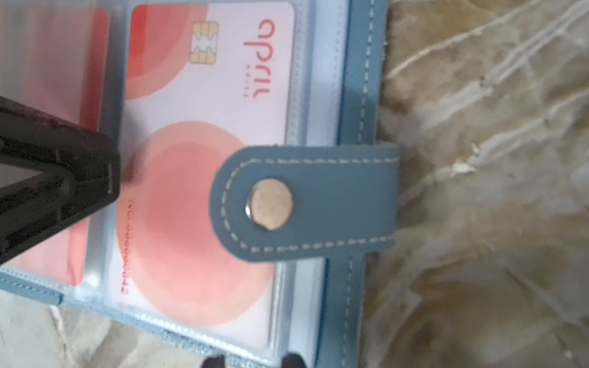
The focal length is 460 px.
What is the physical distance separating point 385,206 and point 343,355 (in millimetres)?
41

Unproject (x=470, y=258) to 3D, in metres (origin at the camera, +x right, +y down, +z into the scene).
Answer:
(0.040, 0.015, 0.115)

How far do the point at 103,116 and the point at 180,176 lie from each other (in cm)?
3.4

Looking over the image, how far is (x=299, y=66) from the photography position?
0.380ft

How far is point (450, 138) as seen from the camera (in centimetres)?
11.4

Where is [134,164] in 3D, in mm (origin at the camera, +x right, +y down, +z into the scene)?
(-49, -6, 136)

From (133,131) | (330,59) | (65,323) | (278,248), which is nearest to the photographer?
(278,248)

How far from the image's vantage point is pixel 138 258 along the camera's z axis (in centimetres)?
13.8

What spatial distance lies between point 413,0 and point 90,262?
0.120 m

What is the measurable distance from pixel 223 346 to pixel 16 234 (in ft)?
0.205

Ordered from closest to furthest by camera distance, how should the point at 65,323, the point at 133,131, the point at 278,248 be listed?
the point at 278,248 → the point at 133,131 → the point at 65,323

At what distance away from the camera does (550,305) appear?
110mm

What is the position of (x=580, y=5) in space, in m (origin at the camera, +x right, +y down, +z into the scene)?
(0.061, -0.037, 0.102)

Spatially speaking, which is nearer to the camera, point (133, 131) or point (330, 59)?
point (330, 59)

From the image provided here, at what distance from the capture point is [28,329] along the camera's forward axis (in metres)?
0.173

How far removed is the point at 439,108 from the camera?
11.4cm

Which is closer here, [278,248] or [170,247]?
[278,248]

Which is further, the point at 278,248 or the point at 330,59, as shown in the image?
the point at 330,59

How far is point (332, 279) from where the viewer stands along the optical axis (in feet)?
0.399

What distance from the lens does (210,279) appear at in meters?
0.130

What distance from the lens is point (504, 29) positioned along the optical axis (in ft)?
0.353
